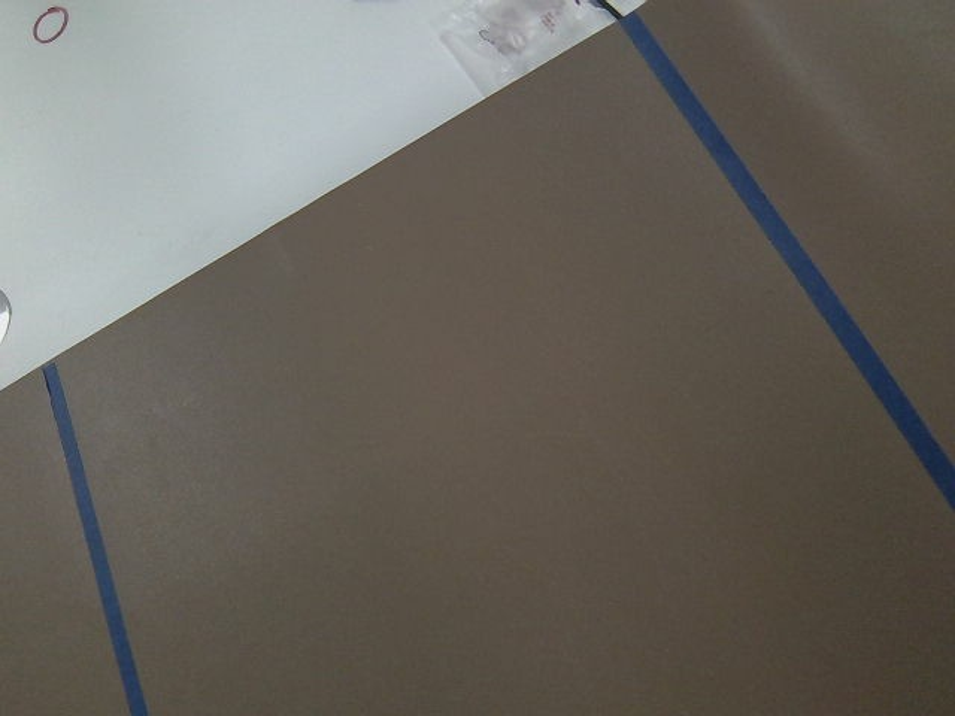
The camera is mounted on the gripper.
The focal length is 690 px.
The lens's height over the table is 34 cm.
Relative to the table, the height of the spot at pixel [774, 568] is 0 cm.
